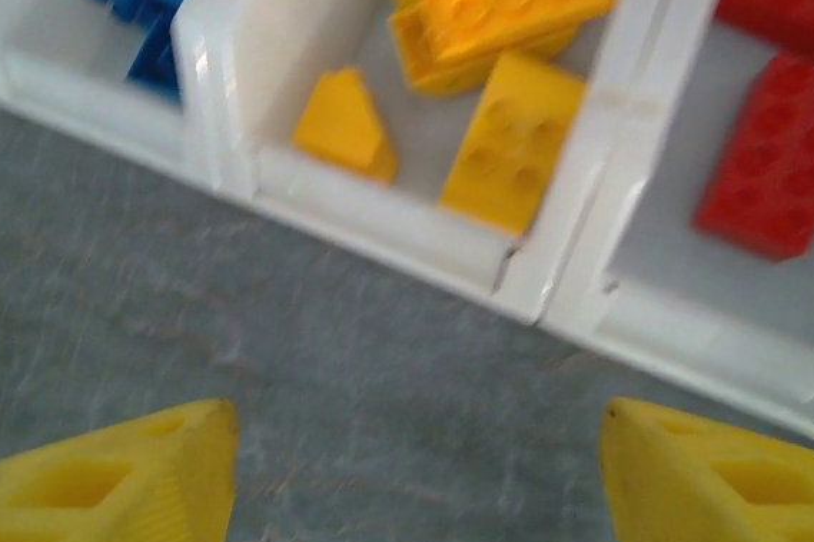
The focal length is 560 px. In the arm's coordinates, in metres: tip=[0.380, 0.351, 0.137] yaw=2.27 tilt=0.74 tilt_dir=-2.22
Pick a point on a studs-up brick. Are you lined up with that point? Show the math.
Studs-up brick: at (766, 199)
Going straight down, the gripper lands at: (481, 394)
Error right in the image ≈ 0.097 m
Error up in the image ≈ 0.062 m
Image right, in the arm's axes = (cos(yaw), sin(yaw)) = (cos(2.27), sin(2.27)) = (-0.644, 0.765)
Image up, in the arm's axes = (-sin(yaw), cos(yaw)) = (-0.765, -0.644)
Move = error right × image right + error up × image up = 0.097 × (-0.644, 0.765) + 0.062 × (-0.765, -0.644) = (-0.110, 0.034) m
Goal = tip + move = (0.380, 0.351) + (-0.110, 0.034) = (0.270, 0.385) m
Distance to move = √((-0.110)² + 0.034²) = 0.115 m
Lined up (within 0.02 m)? 0.115 ≥ 0.02, so no
